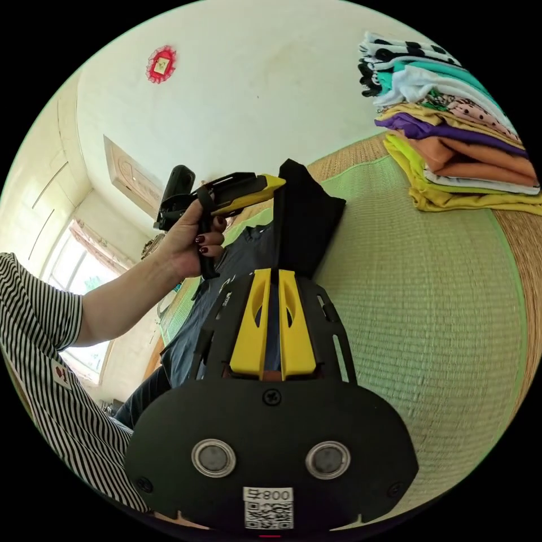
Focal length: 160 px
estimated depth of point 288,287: 10.2 cm
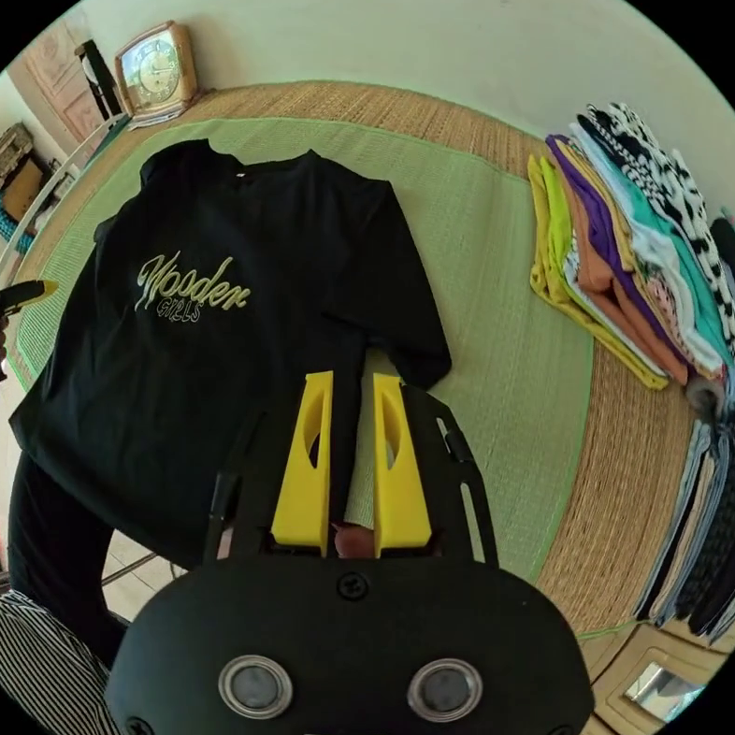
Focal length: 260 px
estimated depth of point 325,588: 4.1 cm
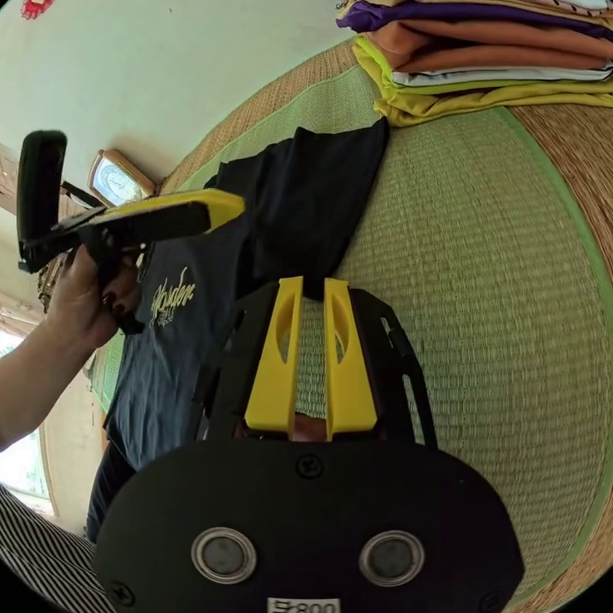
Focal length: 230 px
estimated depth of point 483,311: 11.2 cm
